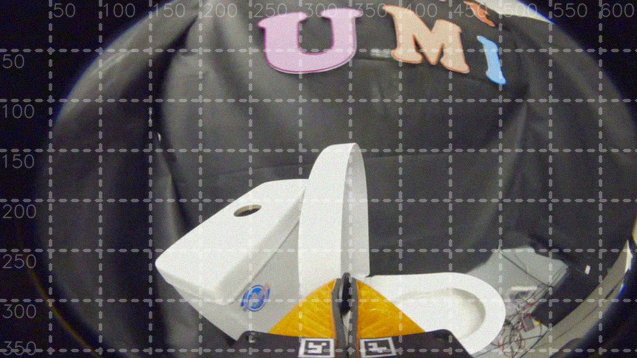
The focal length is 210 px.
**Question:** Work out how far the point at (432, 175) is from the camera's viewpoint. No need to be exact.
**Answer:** approximately 67 cm

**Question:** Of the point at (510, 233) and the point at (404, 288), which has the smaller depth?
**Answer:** the point at (404, 288)

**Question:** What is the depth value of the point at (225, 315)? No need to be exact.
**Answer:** approximately 17 cm

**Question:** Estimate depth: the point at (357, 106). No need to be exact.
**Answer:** approximately 59 cm

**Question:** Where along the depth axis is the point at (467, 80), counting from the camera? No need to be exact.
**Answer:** approximately 54 cm

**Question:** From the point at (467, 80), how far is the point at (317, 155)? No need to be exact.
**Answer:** approximately 65 cm

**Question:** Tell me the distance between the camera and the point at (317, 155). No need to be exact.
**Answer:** approximately 62 cm

